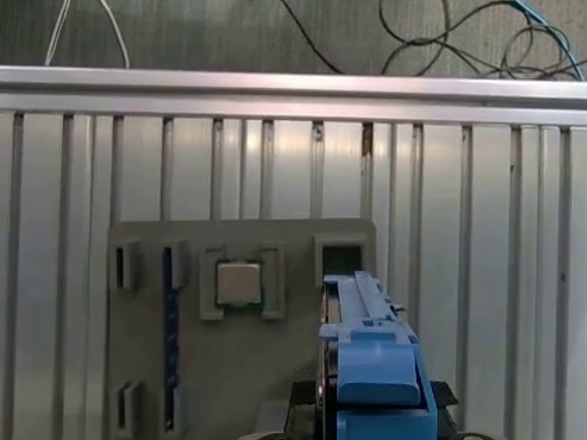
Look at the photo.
Planning a pinch grasp on the small square processor chip at (238, 284): how wide is it in cm? No need to be exact.
3 cm

Is the disk at (369, 389) nearer the camera than the small square processor chip at (238, 284), or is it the reverse?
the disk

What's the straight distance from the small square processor chip at (238, 284) over to the disk at (369, 389) in cm? No need to be exact.
31 cm

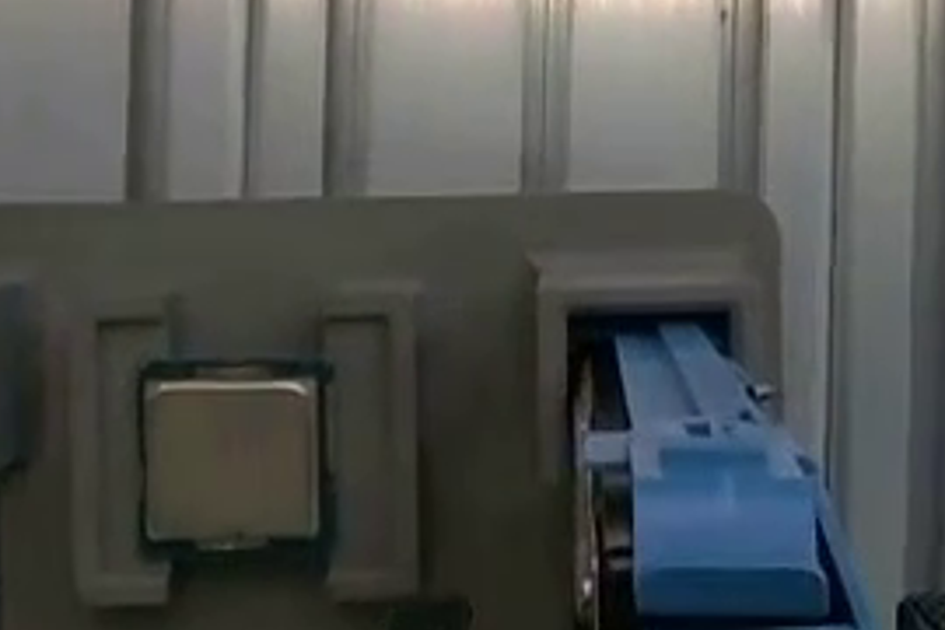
Planning a pinch grasp on the square silver processor chip at (232, 456): how wide is it in cm? No need to be exact.
3 cm

What's the straight distance from the grey holder at (432, 260) over to the square silver processor chip at (232, 456) in cm? No need to be exact.
5 cm

